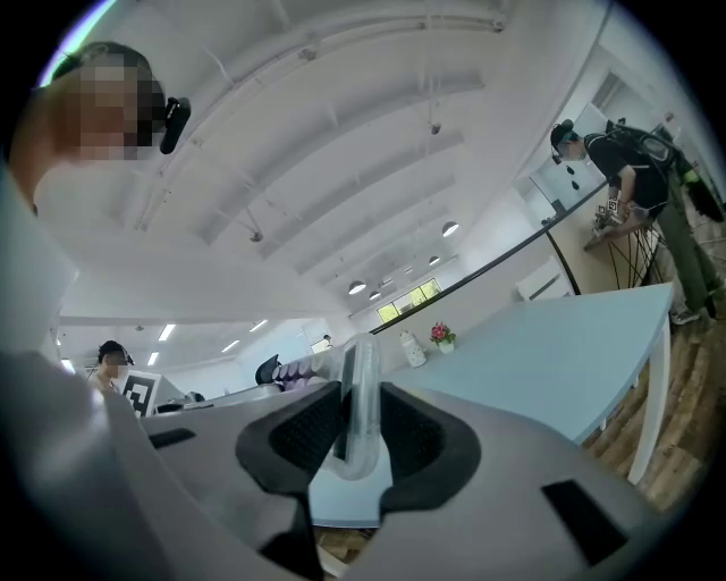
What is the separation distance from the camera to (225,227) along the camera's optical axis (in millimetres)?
2219

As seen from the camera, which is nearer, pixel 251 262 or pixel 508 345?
pixel 508 345

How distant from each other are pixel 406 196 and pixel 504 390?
4825mm

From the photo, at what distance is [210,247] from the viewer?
2.443 meters

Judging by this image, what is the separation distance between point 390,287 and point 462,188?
4298mm

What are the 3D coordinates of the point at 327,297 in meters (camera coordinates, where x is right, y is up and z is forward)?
(-1.202, -0.044, 5.861)

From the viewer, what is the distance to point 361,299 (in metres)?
7.108

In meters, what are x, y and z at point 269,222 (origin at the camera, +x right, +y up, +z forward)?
(-1.807, 1.441, 2.965)

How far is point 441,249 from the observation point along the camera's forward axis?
684.9 centimetres

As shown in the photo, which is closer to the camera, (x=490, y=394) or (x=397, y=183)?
(x=490, y=394)

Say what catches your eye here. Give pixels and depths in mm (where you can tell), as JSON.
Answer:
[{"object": "table", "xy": [545, 353]}, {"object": "calculator", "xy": [361, 412], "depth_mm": 92}]

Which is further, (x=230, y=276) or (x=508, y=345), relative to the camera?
(x=230, y=276)

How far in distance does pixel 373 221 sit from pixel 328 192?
1700 mm

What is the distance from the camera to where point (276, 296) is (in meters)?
3.790

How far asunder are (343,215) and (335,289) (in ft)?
10.310

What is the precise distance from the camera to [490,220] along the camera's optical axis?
388.8 centimetres

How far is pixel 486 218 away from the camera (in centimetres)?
401.8

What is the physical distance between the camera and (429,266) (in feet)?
21.691
